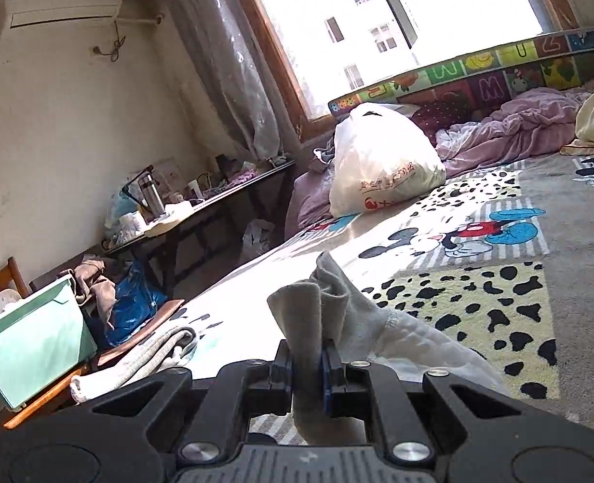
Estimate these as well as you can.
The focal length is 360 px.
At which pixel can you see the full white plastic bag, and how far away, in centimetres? (383, 164), 101 centimeters
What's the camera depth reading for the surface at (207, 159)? I'd estimate 221 centimeters.
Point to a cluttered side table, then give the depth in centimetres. (195, 212), 135 centimeters
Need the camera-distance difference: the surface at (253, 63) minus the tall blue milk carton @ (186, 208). I can't spot any tall blue milk carton.
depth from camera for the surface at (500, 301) The depth is 37 centimeters.
